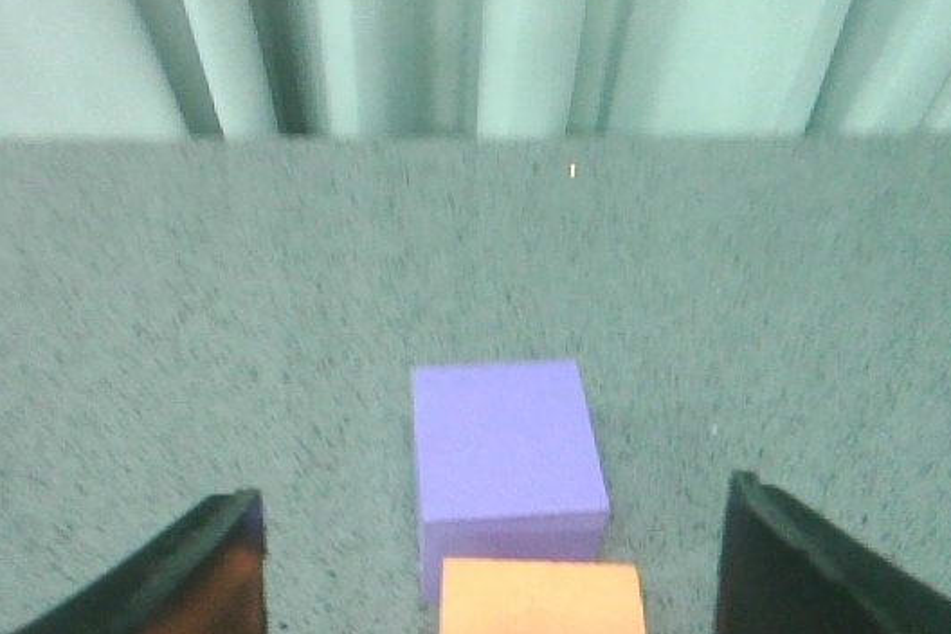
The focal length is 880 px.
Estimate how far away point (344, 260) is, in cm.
43.0
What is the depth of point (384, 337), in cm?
39.9
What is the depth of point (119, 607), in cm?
8.1
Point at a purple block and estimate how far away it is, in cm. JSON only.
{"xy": [510, 480], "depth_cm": 28.4}
